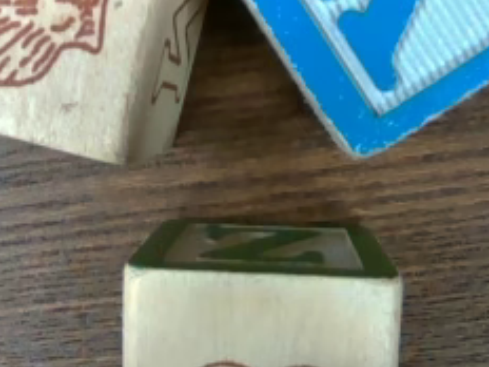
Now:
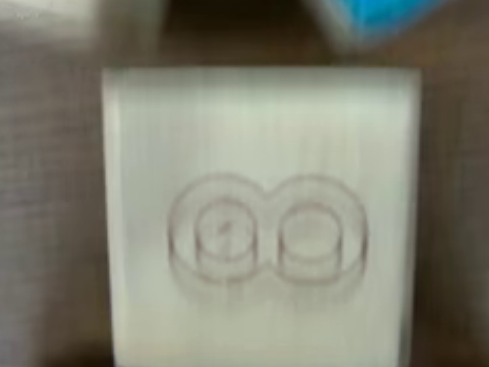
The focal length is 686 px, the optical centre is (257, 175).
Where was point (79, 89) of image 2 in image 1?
[101, 197]
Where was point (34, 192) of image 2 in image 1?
[58, 290]
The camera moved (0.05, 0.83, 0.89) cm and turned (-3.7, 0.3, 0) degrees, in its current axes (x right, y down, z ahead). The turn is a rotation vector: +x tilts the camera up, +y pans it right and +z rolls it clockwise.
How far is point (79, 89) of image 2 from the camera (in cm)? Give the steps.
Same point in image 1: (101, 197)
Lens distortion: small
With the camera's turn undone = (101, 197) rotated by (3.7, -0.3, 0) degrees = (97, 153)
Shift in y = 153 − 89 = 64 px
Pixels from centre = 153 − 175 = -22 px
Depth = (focal length × move down − pixels from centre × move ahead) / shift = (686 × 0.83 − (-22) × 0.89) / 64 = (569.38 − (-19.58)) / 64 = 588.96 / 64 = 9.2 cm
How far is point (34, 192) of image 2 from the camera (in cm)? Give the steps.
Same point in image 1: (58, 290)
Lens distortion: small
With the camera's turn undone = (58, 290) rotated by (3.7, -0.3, 0) degrees = (56, 245)
Shift in y = 245 − 192 = 53 px
Pixels from centre = 245 − 175 = 70 px
Depth = (focal length × move down − pixels from centre × move ahead) / shift = (686 × 0.83 − 70 × 0.89) / 53 = (569.38 − 62.3) / 53 = 507.08 / 53 = 9.6 cm
